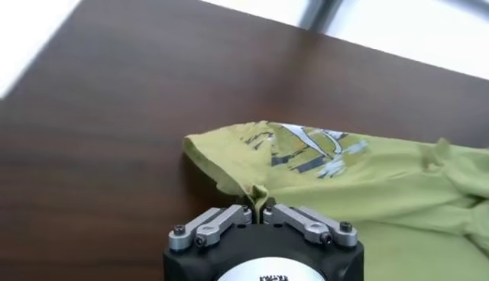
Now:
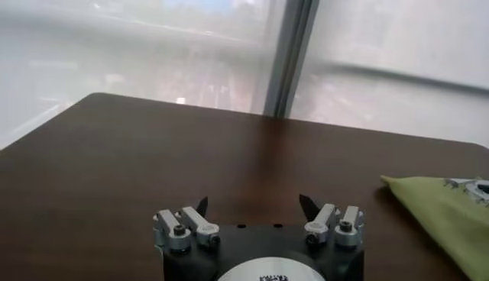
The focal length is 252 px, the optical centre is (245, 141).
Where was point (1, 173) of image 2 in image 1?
[55, 108]
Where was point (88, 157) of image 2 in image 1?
[148, 85]
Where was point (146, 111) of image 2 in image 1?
[187, 17]
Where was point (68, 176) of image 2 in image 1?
[138, 114]
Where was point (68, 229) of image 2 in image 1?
[174, 189]
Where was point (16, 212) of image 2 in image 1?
[104, 167]
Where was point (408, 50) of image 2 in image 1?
out of view
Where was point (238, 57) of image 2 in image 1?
out of view
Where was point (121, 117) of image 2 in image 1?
[161, 23]
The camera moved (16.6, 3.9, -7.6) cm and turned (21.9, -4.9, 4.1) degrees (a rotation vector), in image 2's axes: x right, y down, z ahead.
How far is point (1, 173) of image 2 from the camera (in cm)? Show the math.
In image 1: (55, 108)
Lens distortion: small
With the camera's turn undone = (55, 108) rotated by (-21.9, 4.9, -4.1) degrees = (83, 218)
Shift in x = 83 - 1 = 82 px
Pixels from centre = 83 - 245 = -162 px
Depth = (focal length * move right - pixels from centre * move ahead) / shift = (252 * 16.6 - (-162) * (-7.6)) / 82 = (4183.2 - 1231.2) / 82 = 2952 / 82 = 36.0 cm
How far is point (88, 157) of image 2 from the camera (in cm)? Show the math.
In image 1: (148, 85)
Lens distortion: small
With the camera's turn undone = (148, 85) rotated by (-21.9, 4.9, -4.1) degrees = (172, 189)
Shift in x = 172 - 88 = 84 px
Pixels from centre = 172 - 245 = -73 px
Depth = (focal length * move right - pixels from centre * move ahead) / shift = (252 * 16.6 - (-73) * (-7.6)) / 84 = (4183.2 - 554.8) / 84 = 3628.4 / 84 = 43.2 cm
